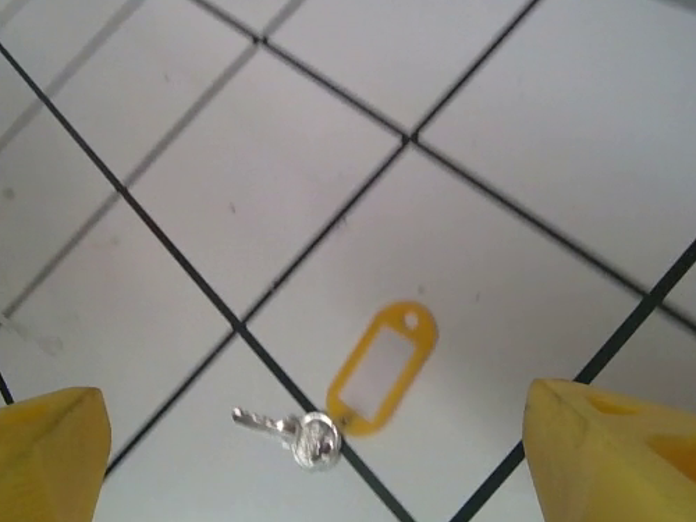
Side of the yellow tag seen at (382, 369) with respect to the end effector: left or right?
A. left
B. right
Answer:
B
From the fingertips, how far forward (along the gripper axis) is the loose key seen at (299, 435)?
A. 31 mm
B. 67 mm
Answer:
B
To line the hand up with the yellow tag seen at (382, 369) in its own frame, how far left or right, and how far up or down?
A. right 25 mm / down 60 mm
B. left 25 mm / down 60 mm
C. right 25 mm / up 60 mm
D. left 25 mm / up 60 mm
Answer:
A
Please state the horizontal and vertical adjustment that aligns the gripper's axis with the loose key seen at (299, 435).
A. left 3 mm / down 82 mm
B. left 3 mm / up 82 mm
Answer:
A
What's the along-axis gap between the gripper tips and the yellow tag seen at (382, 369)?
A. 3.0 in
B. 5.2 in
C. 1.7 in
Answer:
A
